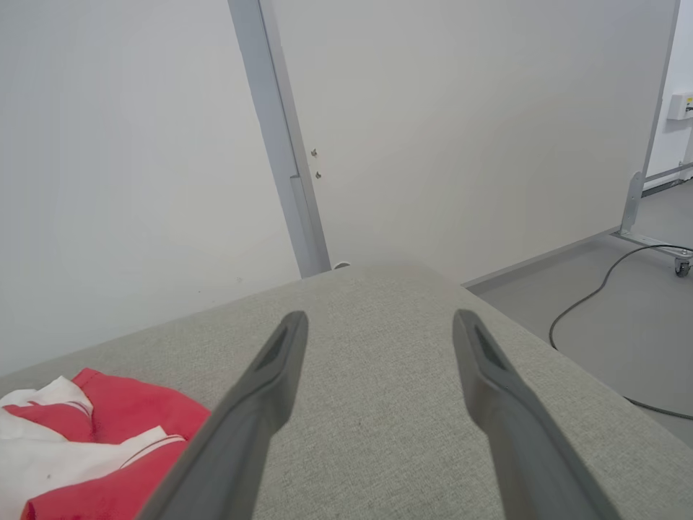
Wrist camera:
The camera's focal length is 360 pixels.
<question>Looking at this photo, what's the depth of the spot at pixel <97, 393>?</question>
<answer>303 mm from the camera.</answer>
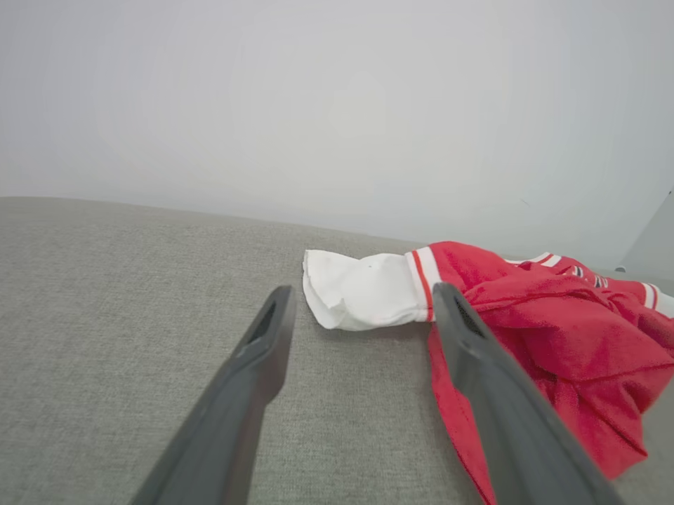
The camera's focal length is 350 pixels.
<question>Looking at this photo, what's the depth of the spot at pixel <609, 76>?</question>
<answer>395 mm from the camera.</answer>
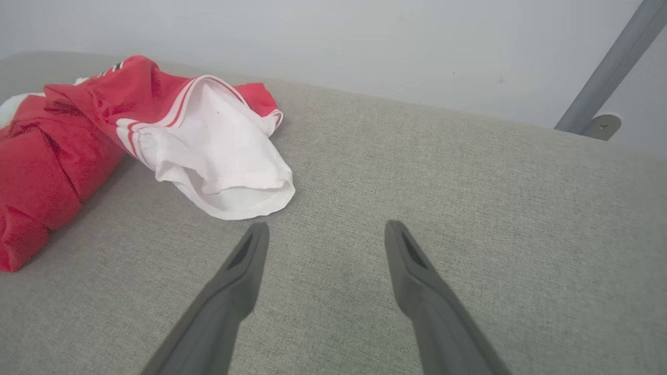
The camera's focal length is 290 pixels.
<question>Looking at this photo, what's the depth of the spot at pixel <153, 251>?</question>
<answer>210 mm from the camera.</answer>
